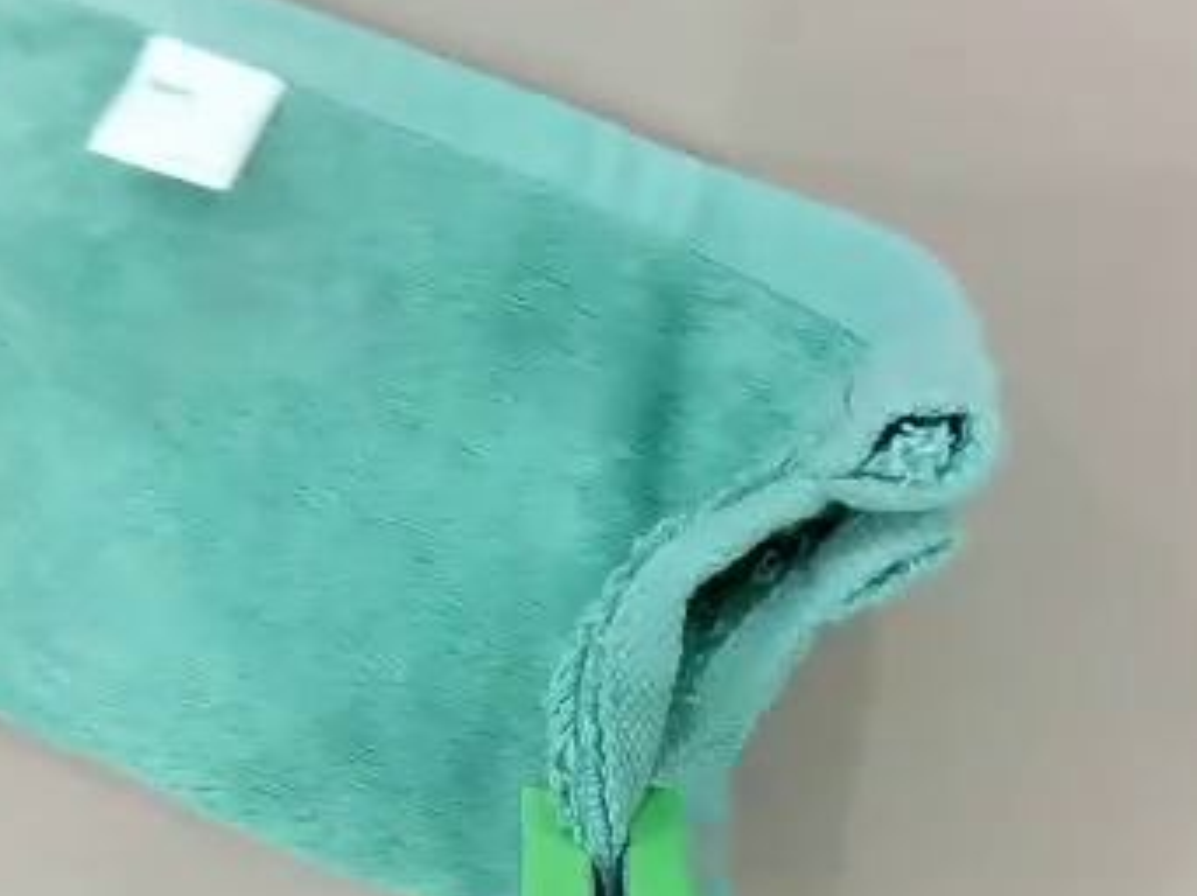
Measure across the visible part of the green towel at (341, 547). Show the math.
True size ≈ 17.9 cm
Endpoints: (235, 823), (519, 89)
Size in pixels = √((519 - 235)² + (823 - 89)²) = 787 px
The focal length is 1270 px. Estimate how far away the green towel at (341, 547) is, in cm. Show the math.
Depth = focal length · true size / size in pixels = 1270 · 17.9 / 787 = 28.9 cm
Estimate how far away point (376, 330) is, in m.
0.269
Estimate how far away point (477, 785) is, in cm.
28.1
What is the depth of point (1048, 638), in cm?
27.8
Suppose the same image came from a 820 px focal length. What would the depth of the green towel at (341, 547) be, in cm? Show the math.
Depth = focal length · true size / size in pixels = 820 · 17.9 / 787 = 18.7 cm
